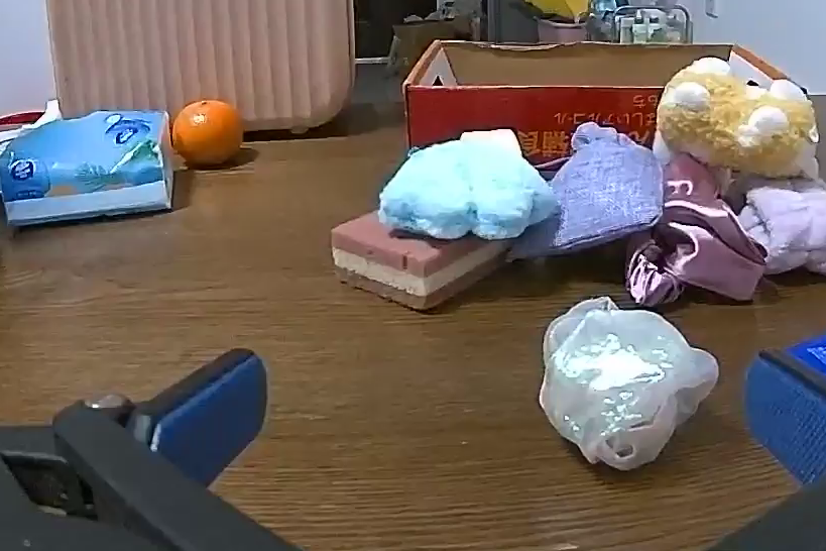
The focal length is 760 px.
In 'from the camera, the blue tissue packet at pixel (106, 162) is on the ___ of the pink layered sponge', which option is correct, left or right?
Left
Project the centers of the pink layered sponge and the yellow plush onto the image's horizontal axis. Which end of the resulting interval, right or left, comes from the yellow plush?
Right
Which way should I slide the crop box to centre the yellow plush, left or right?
Right
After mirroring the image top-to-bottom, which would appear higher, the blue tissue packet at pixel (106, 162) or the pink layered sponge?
The pink layered sponge
